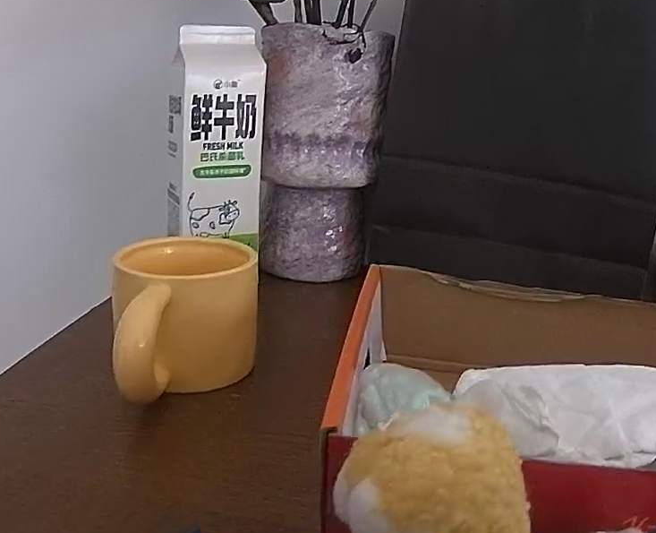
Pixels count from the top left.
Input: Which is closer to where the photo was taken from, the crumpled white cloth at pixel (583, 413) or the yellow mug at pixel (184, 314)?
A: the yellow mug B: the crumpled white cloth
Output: B: the crumpled white cloth
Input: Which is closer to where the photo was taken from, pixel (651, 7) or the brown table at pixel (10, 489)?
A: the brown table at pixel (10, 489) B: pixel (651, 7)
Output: A: the brown table at pixel (10, 489)
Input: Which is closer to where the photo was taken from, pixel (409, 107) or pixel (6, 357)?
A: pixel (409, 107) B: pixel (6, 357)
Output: A: pixel (409, 107)
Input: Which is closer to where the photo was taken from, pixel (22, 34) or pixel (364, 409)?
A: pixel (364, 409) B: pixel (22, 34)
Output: A: pixel (364, 409)
